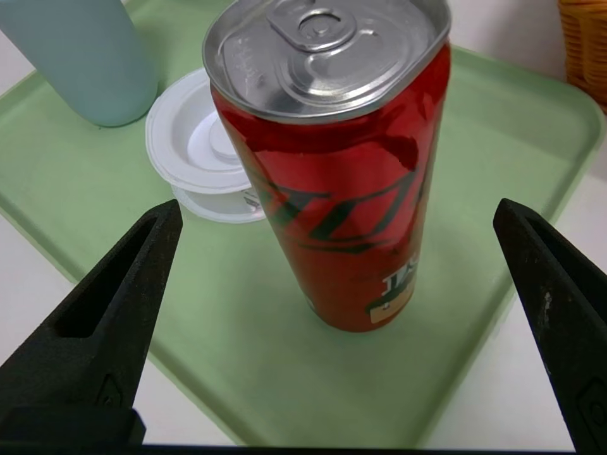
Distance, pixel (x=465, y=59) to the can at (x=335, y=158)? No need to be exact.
roughly 24 cm

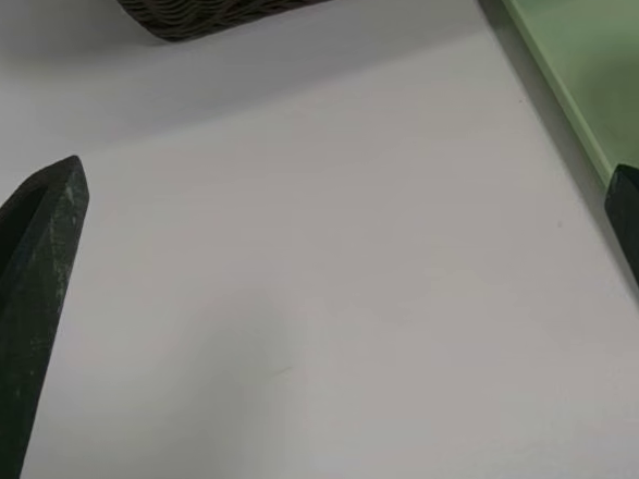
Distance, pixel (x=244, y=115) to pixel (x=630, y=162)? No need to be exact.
roughly 17 cm

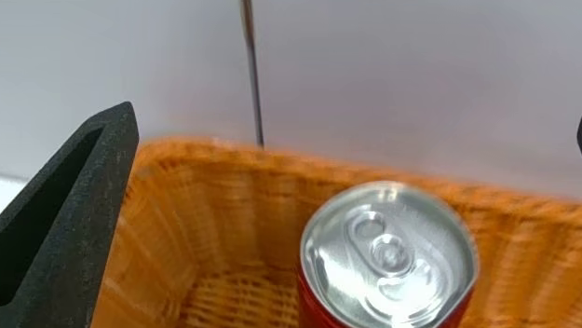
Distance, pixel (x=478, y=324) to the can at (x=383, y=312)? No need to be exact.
roughly 17 cm

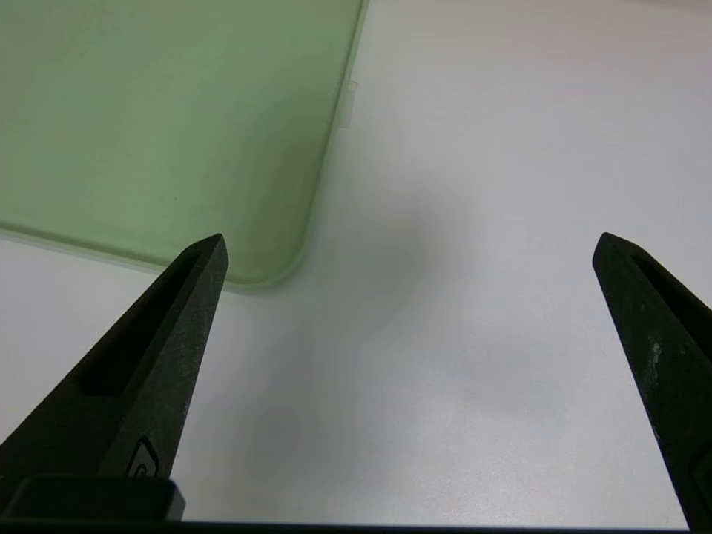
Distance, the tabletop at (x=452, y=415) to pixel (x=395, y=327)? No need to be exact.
roughly 6 cm

